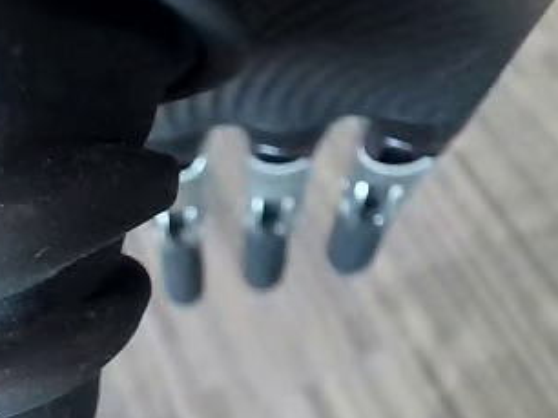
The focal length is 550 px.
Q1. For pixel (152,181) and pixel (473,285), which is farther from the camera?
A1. pixel (473,285)

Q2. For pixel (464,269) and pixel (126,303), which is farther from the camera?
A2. pixel (464,269)

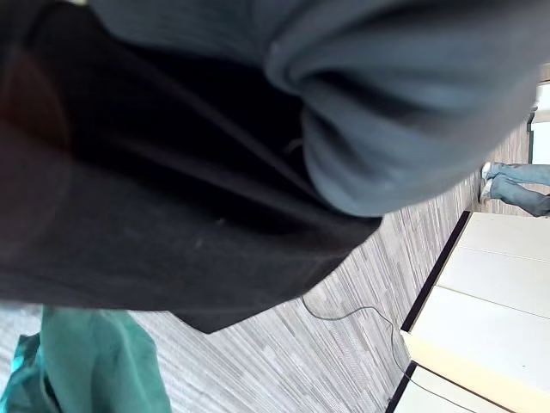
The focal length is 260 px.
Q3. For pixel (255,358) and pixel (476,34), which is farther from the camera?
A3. pixel (255,358)

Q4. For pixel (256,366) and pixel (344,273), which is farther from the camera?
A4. pixel (344,273)

